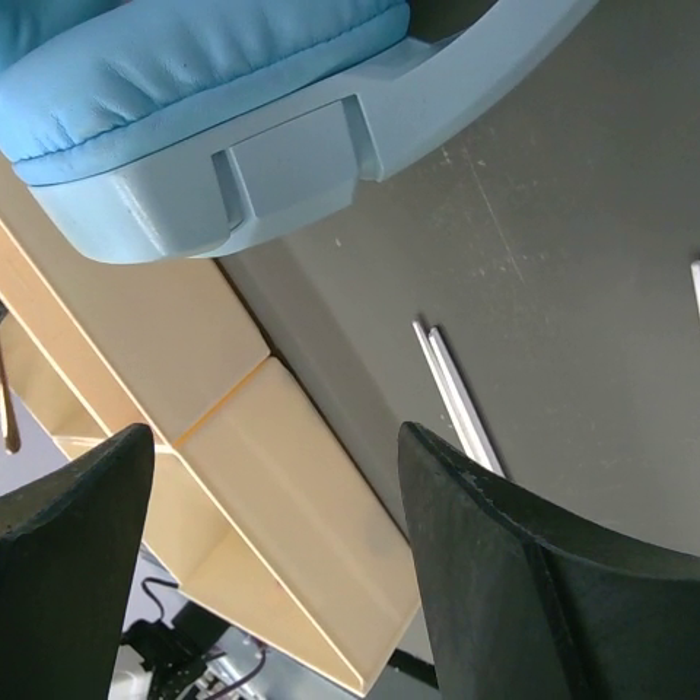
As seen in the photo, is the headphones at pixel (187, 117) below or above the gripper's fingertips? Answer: above
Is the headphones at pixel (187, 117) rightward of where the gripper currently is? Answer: no
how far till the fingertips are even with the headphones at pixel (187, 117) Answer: ~13 mm
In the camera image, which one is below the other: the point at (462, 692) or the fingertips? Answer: the point at (462, 692)
